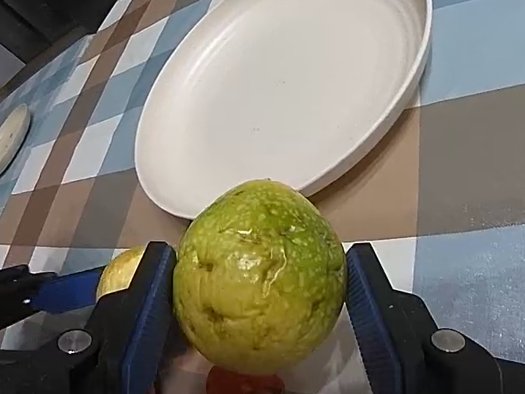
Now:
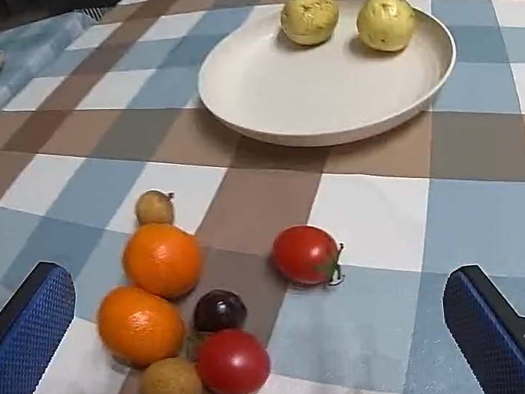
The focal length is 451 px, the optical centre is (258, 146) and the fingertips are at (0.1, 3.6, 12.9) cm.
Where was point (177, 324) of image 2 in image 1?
out of view
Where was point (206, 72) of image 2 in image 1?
[142, 130]
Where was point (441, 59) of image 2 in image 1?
[419, 19]
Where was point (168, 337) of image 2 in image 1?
out of view
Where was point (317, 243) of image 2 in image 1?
[246, 389]
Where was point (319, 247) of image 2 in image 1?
out of view
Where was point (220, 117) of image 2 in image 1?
[153, 196]
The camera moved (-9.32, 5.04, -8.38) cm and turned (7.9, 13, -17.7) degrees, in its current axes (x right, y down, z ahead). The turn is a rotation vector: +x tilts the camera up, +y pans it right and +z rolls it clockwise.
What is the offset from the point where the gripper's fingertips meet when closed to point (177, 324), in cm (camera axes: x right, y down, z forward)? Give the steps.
In image 1: out of view, so can't triangulate
Estimated depth ≈ 19.0 cm
Right of the camera ≈ -3.7 cm
Down from the camera ≈ 8.0 cm
Offset = (right, down, depth) − fingertips = (-3.7, 8.0, 19.0) − (0.1, 3.6, 12.9) = (-3.8, 4.4, 6.1) cm
Between the fingers? no
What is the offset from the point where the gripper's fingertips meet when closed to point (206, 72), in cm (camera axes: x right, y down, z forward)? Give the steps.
In image 1: (142, 130)
Lens distortion: small
Corrected for the turn = (142, 130) rotated by (-7.9, -13, 17.7) degrees = (27, 139)
Disparity in x = 27 − 206 = -179 px
Pixels from centre = 27 − 258 = -231 px
Depth = (focal length × move right − pixels from centre × move ahead) / disparity = (451 × (-9.32) − (-231) × (-8.38)) / (-179) = (-4203.32 − 1935.78) / (-179) = -6139.1 / (-179) = 34.3 cm
Right of the camera ≈ -4.1 cm
Down from the camera ≈ -5.7 cm
Offset = (right, down, depth) − fingertips = (-4.1, -5.7, 34.3) − (0.1, 3.6, 12.9) = (-4.2, -9.3, 21.4) cm
Between the fingers? no
